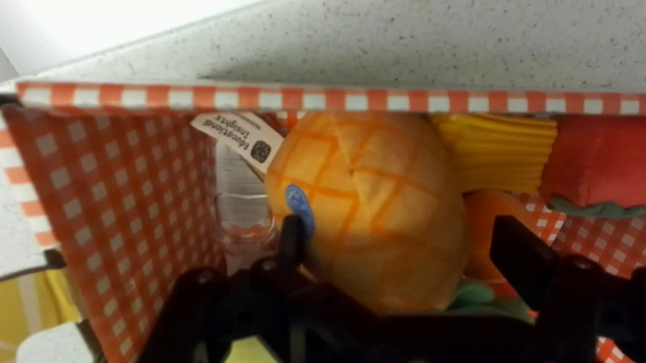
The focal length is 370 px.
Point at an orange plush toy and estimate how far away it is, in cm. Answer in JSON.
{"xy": [364, 187], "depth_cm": 13.5}
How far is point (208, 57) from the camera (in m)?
0.18
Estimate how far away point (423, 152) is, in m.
0.14
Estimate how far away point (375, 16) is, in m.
0.17
